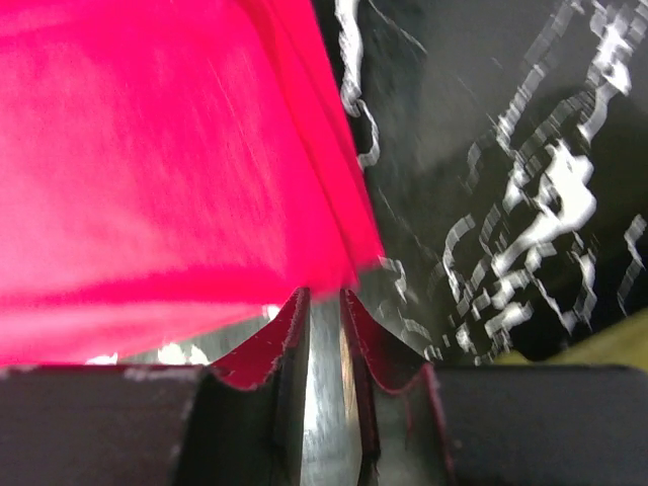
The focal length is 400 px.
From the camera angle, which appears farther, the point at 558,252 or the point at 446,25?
the point at 558,252

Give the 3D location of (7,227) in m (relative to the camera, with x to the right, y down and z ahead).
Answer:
(-0.108, -0.007, 0.132)

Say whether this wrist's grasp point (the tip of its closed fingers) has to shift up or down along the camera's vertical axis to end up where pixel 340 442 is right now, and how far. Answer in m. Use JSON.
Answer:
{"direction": "down", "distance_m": 0.093}

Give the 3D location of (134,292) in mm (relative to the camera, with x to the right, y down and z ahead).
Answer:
(-73, 17, 148)

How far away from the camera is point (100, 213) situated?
134 mm

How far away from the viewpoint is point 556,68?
0.440 ft

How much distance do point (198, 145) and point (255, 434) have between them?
9.6 centimetres

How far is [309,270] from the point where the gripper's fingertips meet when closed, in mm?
13

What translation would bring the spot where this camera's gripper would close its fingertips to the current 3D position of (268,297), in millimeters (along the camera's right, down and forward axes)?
(-22, 0, 9)

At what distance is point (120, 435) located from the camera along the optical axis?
31 mm

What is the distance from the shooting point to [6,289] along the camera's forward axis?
0.142 metres

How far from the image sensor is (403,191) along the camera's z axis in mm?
149

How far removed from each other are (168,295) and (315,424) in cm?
11.5

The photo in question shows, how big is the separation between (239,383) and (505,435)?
1.90 inches

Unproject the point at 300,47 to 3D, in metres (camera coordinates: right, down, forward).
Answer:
(-0.008, -0.060, 0.118)

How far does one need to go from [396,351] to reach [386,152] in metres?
0.077

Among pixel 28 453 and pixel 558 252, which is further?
pixel 558 252

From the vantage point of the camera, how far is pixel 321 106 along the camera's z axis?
12.8 cm

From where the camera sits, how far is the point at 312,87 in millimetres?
125

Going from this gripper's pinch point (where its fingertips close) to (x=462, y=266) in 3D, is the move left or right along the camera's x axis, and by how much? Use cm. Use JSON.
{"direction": "right", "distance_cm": 6.0}

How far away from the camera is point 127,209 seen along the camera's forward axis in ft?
0.441

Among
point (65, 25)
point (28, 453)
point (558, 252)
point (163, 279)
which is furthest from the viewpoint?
point (558, 252)

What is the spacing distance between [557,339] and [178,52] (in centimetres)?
21.8

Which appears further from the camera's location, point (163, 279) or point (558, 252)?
point (558, 252)

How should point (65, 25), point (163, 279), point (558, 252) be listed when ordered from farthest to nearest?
point (558, 252), point (163, 279), point (65, 25)

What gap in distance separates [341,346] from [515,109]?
122 millimetres

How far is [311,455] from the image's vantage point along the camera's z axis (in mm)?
229
